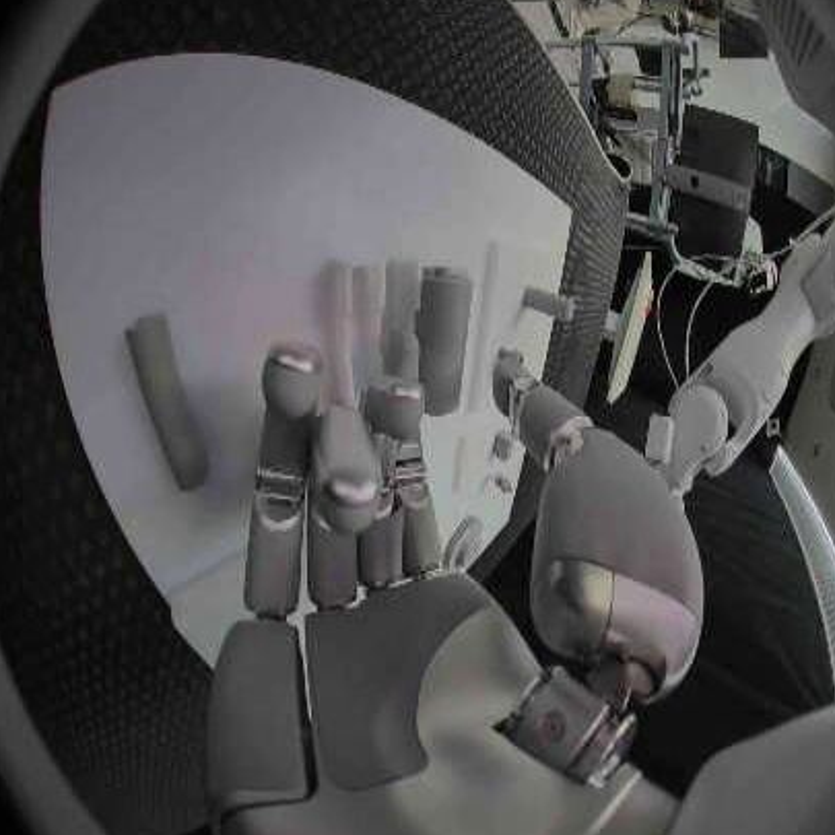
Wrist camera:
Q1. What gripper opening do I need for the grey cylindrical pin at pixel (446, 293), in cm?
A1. 2.3 cm

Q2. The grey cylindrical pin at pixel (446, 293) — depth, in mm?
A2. 123 mm

